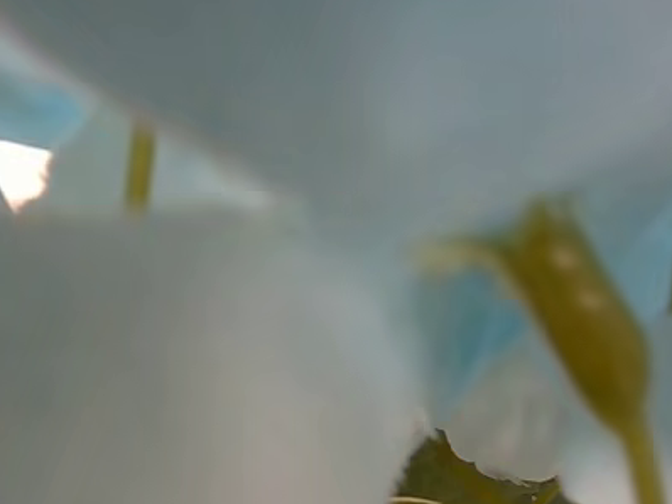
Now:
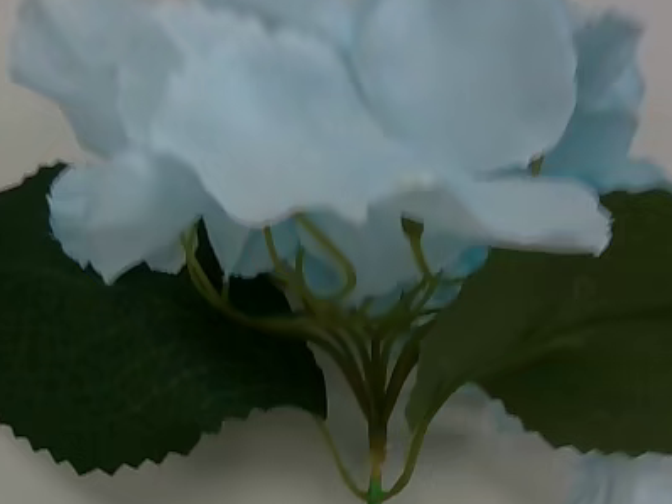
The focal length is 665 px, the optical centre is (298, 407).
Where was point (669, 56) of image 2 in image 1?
out of view
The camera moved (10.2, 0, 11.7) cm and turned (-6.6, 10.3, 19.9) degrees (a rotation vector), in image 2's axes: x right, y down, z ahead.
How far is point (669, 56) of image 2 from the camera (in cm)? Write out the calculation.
In image 1: out of view, so can't triangulate
Estimated depth ≈ 21.6 cm
